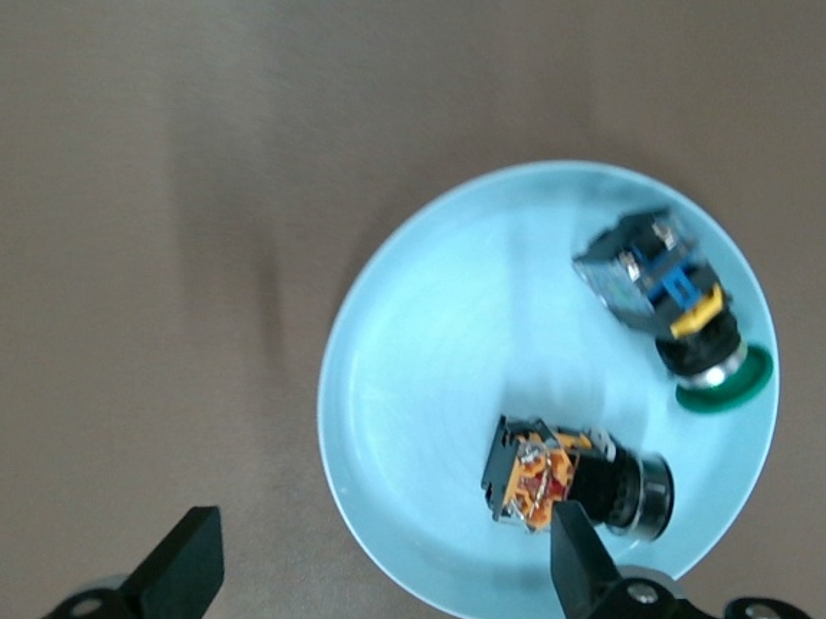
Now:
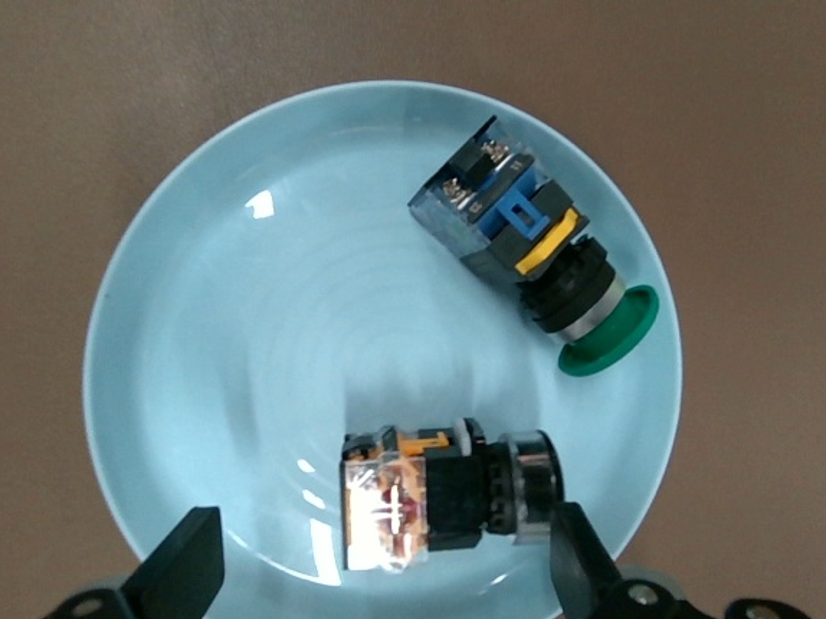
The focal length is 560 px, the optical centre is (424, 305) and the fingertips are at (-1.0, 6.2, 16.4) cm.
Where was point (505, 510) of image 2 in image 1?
[625, 509]
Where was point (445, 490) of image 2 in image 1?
[588, 482]
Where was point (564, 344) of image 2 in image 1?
[682, 384]
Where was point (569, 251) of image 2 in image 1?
[708, 318]
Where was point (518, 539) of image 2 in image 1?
[626, 532]
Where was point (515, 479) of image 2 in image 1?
[641, 490]
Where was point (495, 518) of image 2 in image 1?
[614, 512]
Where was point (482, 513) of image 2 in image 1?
[607, 506]
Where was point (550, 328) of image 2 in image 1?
[678, 372]
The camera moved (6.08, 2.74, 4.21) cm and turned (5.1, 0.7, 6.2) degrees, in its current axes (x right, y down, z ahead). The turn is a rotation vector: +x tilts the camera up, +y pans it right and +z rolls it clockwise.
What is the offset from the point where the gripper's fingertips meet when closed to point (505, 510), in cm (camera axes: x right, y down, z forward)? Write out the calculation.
Same point in image 1: (625, 509)
Lens distortion: small
Corrected for the turn = (625, 509) rotated by (-5.1, -0.7, -6.2) degrees = (649, 543)
Parallax in x = 649 - 505 = 144 px
Pixels from centre = 649 - 424 = 225 px
Depth = (focal length * move right - pixels from centre * move ahead) / parallax = (560 * 6.08 - 225 * 4.21) / 144 = (3404.8 - 947.25) / 144 = 2457.55 / 144 = 17.1 cm
Right of the camera = (x - centre x) * depth / focal length = (505 - 424) * 17.1 / 560 = 2.5 cm
Down from the camera = (y - centre y) * depth / focal length = (510 - 305) * 17.1 / 560 = 6.3 cm
From the fingertips = (right, down, depth) - fingertips = (2.5, 6.3, 17.1) - (-1.0, 6.2, 16.4) = (3.5, 0.1, 0.7) cm
Is that point where the fingertips would close? maybe
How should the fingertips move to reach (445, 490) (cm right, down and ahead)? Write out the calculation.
Same point in image 1: (588, 482)
Lens distortion: small
Corrected for the turn = (588, 482) rotated by (-5.1, -0.7, -6.2) degrees = (607, 518)
Parallax in x = 607 - 445 = 162 px
Pixels from centre = 607 - 424 = 183 px
Depth = (focal length * move right - pixels from centre * move ahead) / parallax = (560 * 6.08 - 183 * 4.21) / 162 = (3404.8 - 770.43) / 162 = 2634.37 / 162 = 16.3 cm
Right of the camera = (x - centre x) * depth / focal length = (445 - 424) * 16.3 / 560 = 0.6 cm
Down from the camera = (y - centre y) * depth / focal length = (490 - 305) * 16.3 / 560 = 5.4 cm
From the fingertips = (right, down, depth) - fingertips = (0.6, 5.4, 16.3) - (-1.0, 6.2, 16.4) = (1.6, -0.8, -0.1) cm
Is that point where the fingertips would close? yes
